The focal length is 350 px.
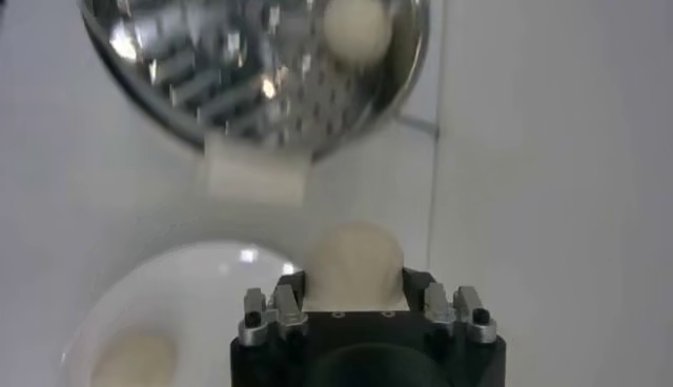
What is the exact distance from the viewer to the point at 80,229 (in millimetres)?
390

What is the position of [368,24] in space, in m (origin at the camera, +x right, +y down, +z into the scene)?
(0.028, -0.169, 0.340)

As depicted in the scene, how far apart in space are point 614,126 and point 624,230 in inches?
4.69

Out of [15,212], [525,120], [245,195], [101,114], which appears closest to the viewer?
[245,195]

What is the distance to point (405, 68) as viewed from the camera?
13.50 inches

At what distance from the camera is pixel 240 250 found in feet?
1.456

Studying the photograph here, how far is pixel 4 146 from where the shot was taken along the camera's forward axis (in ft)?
1.203

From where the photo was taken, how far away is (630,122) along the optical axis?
0.380m

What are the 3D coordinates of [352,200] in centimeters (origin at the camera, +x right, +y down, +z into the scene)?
(1.9, 0.4, 54.9)

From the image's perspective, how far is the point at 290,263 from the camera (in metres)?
0.481

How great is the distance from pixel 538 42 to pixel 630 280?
335mm

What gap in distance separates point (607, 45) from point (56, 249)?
0.676 m

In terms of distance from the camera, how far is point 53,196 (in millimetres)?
381

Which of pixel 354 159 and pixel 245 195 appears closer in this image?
pixel 245 195

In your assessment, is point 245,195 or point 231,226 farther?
point 231,226

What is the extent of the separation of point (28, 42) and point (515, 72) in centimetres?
61.9

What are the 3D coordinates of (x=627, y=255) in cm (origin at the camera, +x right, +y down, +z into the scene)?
(29.8, 6.0, 35.9)

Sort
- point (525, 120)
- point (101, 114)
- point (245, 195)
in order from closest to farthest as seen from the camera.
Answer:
point (245, 195), point (101, 114), point (525, 120)

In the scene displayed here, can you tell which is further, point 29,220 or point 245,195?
point 29,220

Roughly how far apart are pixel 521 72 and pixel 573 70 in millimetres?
77

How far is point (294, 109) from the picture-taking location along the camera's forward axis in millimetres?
346

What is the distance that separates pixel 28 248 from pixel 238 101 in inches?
11.10

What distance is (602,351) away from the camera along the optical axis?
1.186 ft
